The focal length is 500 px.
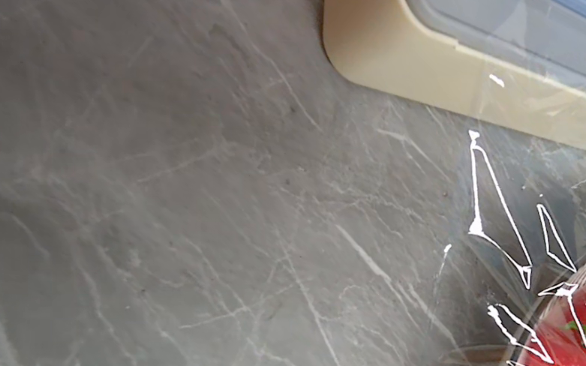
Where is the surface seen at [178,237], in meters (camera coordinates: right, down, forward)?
(-0.035, 0.018, 0.184)

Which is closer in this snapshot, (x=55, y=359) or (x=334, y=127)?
(x=55, y=359)

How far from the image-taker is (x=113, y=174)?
18.1 cm

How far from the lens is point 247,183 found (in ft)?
0.63

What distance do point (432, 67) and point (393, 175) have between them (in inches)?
2.00

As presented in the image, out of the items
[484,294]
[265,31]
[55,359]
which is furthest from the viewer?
[484,294]

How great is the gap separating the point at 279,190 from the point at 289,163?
10 mm

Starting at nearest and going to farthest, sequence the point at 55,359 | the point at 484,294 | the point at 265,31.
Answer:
the point at 55,359 → the point at 265,31 → the point at 484,294

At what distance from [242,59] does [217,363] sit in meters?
0.10

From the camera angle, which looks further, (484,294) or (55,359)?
(484,294)

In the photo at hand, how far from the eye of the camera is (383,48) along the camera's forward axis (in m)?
0.17

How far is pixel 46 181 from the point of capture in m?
0.17

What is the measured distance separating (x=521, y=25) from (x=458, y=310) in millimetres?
117

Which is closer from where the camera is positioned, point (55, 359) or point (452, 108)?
point (55, 359)

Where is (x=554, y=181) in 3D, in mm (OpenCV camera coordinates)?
(135, -4, 245)

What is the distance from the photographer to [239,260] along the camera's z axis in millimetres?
190

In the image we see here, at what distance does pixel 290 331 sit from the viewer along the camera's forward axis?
0.19 m

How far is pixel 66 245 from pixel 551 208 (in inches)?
8.21

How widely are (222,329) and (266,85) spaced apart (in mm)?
83

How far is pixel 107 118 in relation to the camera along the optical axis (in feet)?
0.60

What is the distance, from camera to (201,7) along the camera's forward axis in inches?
7.69

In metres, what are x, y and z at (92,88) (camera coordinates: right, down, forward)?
(-0.055, -0.024, 0.182)

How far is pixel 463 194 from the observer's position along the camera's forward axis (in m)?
0.22
